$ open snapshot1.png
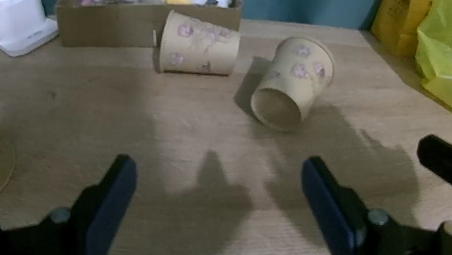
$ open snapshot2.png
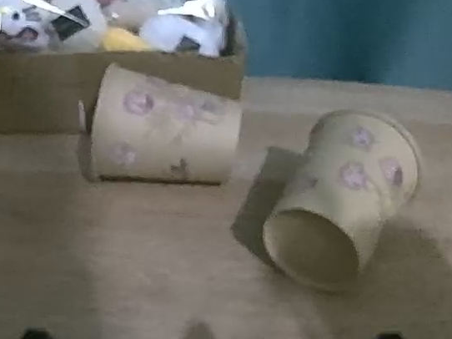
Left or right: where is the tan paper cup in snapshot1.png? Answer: Right.
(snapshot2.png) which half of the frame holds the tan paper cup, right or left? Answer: Left.
